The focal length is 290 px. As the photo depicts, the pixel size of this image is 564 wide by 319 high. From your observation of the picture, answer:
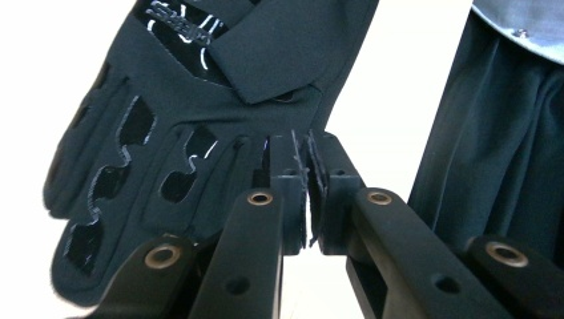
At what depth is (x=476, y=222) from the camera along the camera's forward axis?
188 mm

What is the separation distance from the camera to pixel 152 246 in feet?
0.203

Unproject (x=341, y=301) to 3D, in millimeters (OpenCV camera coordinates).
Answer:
(30, 71, 144)

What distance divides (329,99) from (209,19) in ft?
0.210

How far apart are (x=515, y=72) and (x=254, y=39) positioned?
0.199m

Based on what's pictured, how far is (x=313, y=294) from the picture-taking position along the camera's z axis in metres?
0.140

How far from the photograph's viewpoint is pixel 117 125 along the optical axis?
109mm

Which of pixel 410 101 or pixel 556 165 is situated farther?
pixel 556 165

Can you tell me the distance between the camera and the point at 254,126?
0.123 m

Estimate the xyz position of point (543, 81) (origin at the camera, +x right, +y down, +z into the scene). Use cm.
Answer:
(18.2, -5.3, 19.8)

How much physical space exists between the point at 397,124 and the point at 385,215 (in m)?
0.105

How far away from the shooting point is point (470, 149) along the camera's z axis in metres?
0.198

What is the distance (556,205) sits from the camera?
0.182 m

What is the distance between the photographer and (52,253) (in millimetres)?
112

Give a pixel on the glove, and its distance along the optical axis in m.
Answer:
[200, 85], 0.118 m

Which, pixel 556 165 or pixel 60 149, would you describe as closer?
pixel 60 149

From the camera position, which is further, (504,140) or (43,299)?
(504,140)

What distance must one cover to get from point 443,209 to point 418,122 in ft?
0.233
